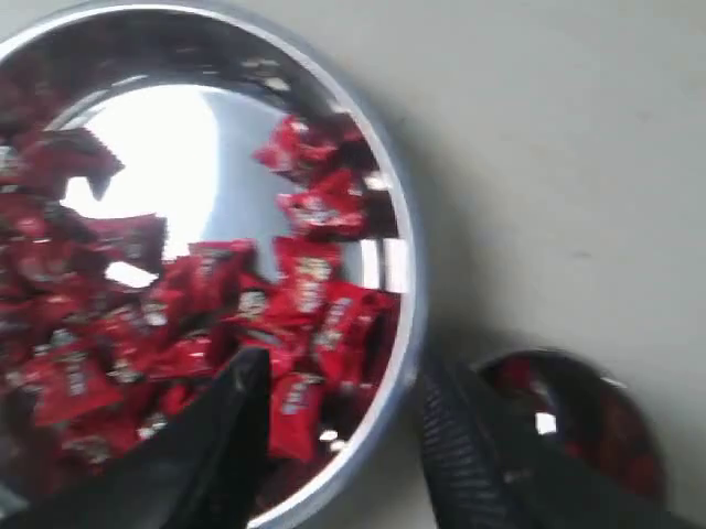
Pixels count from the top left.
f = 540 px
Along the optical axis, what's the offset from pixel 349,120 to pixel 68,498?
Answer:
-16.6 cm
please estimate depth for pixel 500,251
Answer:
24.6 cm
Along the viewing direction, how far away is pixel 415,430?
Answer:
23.8 cm
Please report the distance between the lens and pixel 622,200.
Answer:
24.4 cm
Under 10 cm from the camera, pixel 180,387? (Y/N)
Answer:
N
